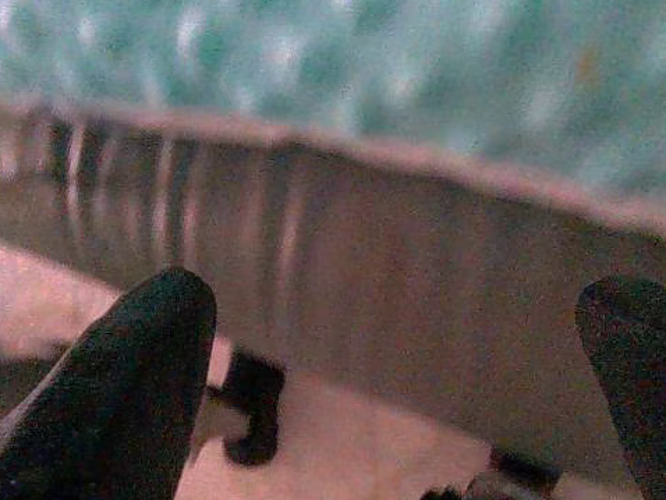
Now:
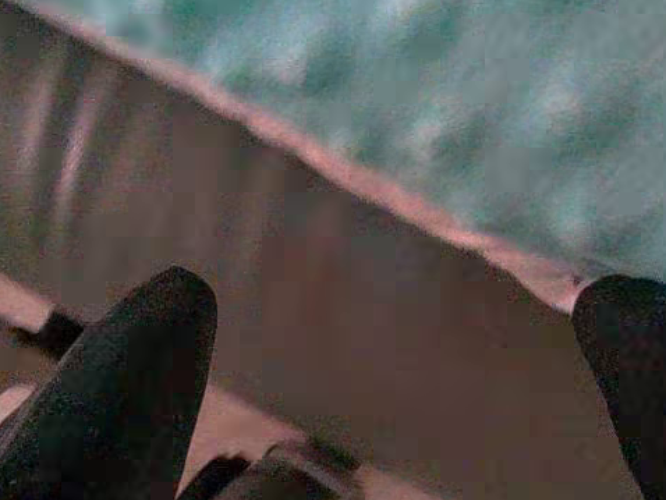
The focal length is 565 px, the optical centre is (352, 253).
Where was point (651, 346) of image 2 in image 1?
on the gripper
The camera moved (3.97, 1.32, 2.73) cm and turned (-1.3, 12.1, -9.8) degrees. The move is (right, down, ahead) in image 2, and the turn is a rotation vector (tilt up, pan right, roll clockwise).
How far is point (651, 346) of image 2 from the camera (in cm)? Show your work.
Match in image 1: it moves with the camera, so can't triangulate
Depth by eye: about 7.7 cm
